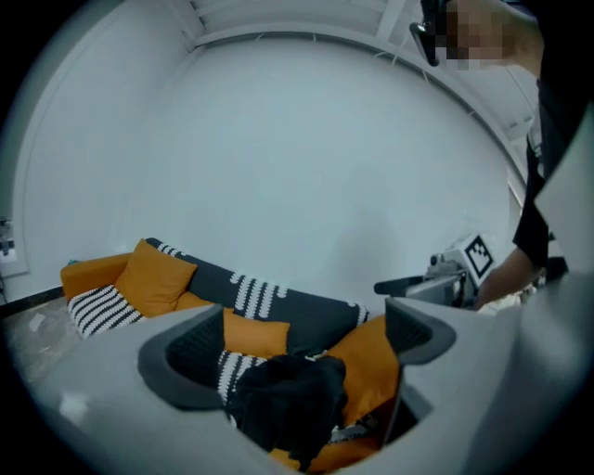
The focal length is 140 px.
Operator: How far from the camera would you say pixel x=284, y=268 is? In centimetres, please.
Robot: 75.1
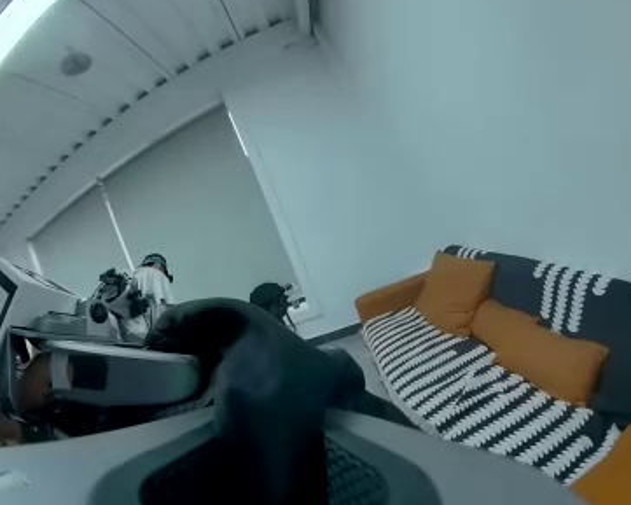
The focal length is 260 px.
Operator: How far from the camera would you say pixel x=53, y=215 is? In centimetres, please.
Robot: 234.9
